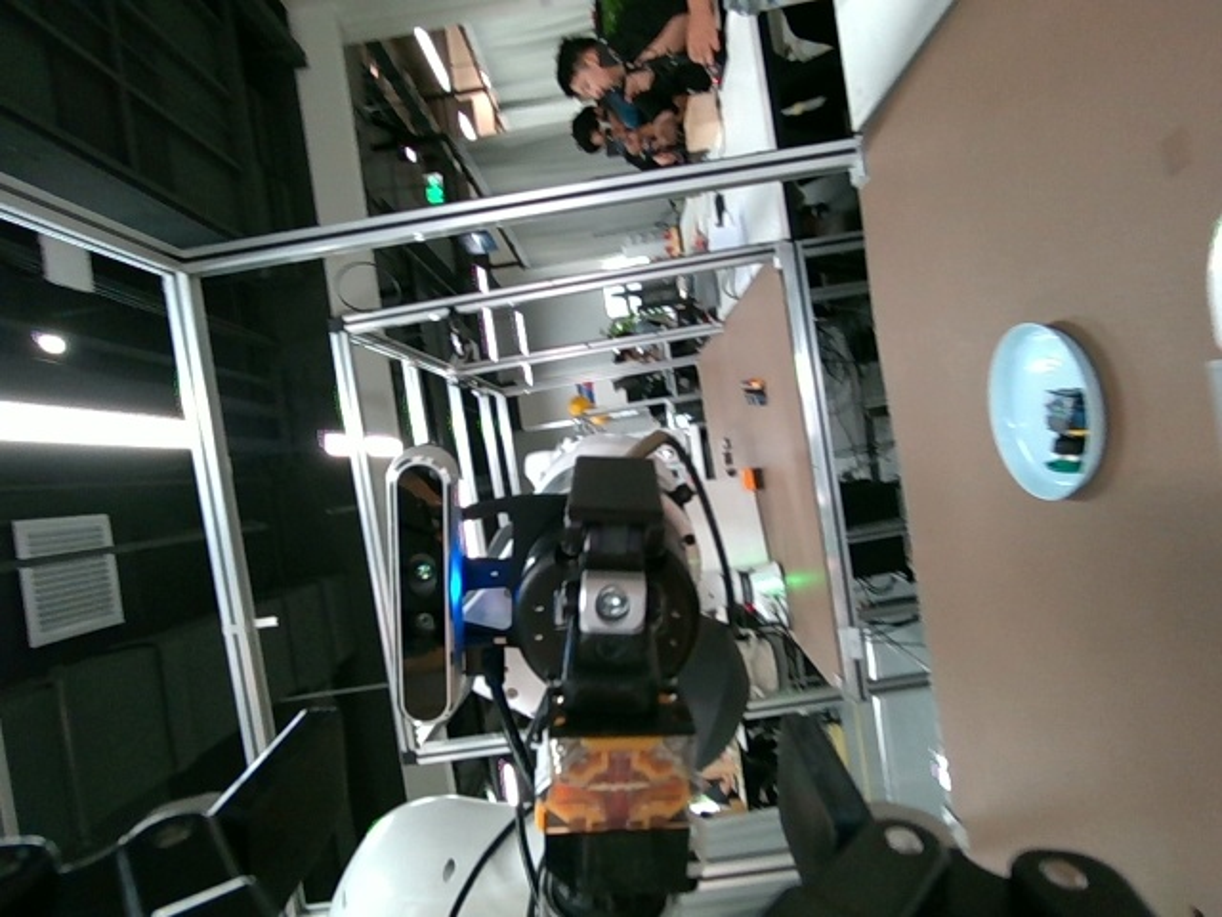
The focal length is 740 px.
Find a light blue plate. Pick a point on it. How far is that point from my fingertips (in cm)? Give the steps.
Where the fingertips would meet: pixel (567, 731), depth ~ 16.4 cm
Light blue plate: pixel (1045, 396), depth ~ 76.1 cm
Ahead = object depth - fingertip depth = 76.1 - 16.4 = 59.7 cm
Right of the fingertips ~ 45.6 cm
Down from the fingertips ~ -12.8 cm
Total distance = sqrt(ahead**2 + right**2 + down**2) = sqrt(59.7**2 + 45.6**2 + (-12.8)**2) = 76.2 cm
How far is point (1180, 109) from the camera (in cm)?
55.0
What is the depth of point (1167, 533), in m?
0.626
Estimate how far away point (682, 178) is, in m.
1.244
